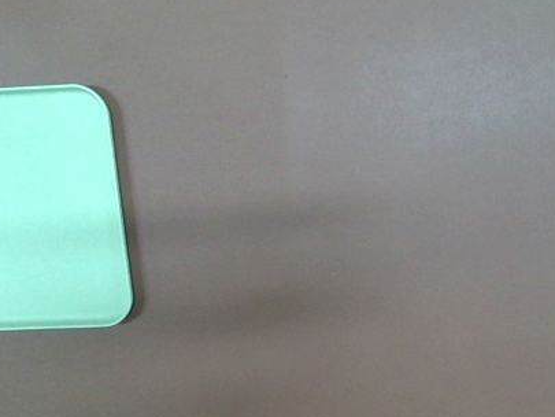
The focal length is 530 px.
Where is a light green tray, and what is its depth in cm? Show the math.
Pixel: (19, 235)
Opposite edges: (14, 89), (22, 328)
Size in pixels = sqrt((22 - 14)^2 + (328 - 89)^2) = 239 px
Real size ≈ 26.6 cm
Depth = focal length * real size / size in pixels = 530 * 26.6 / 239 = 59.0 cm
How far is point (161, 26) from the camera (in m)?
0.547
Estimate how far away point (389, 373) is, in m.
0.612
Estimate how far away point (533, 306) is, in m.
0.592
